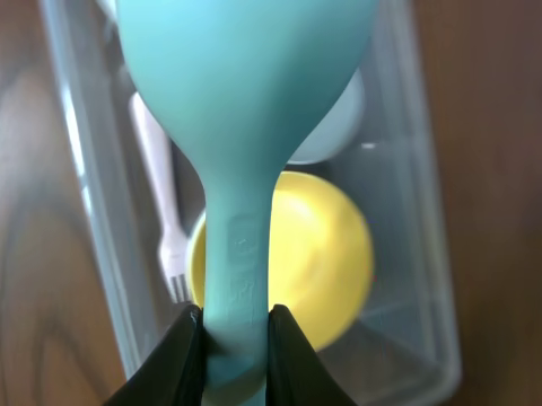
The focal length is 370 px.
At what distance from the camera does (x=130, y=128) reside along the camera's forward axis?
0.26 metres

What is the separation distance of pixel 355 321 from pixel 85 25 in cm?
31.7

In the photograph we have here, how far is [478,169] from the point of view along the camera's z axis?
13.87 inches

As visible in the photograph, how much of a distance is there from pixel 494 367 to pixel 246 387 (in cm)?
37.2

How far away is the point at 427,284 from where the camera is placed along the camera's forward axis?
342mm

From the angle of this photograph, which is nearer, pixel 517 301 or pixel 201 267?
pixel 201 267

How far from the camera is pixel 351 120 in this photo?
21.2cm

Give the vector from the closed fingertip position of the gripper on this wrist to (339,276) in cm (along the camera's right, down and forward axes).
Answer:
(5.6, 1.5, 15.9)

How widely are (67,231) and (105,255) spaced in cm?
3.2

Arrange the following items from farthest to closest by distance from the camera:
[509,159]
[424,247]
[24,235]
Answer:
[509,159] → [424,247] → [24,235]

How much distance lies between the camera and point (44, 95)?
0.799ft

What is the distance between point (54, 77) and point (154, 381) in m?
0.26

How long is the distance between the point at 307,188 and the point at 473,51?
0.743 ft

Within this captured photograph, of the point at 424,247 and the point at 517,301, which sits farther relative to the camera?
the point at 517,301

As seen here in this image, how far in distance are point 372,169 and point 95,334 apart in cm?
25.7

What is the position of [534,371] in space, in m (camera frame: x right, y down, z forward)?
(0.253, 0.163, 0.381)

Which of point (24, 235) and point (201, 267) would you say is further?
point (24, 235)

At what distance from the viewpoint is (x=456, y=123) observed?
0.34 meters

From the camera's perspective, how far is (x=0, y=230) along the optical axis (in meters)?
0.24

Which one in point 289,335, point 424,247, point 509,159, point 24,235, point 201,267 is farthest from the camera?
point 509,159

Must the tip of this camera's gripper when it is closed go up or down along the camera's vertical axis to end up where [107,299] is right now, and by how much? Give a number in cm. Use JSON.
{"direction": "down", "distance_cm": 3.8}

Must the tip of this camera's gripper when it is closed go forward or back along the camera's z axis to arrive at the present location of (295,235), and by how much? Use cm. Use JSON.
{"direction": "forward", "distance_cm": 17.6}

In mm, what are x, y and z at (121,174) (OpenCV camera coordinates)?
(-111, -21, 261)

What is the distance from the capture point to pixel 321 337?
24.3cm

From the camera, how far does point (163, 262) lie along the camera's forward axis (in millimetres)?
270

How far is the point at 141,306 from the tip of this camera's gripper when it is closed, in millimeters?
200

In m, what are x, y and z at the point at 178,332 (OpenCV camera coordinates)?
(-0.020, 0.028, 0.078)
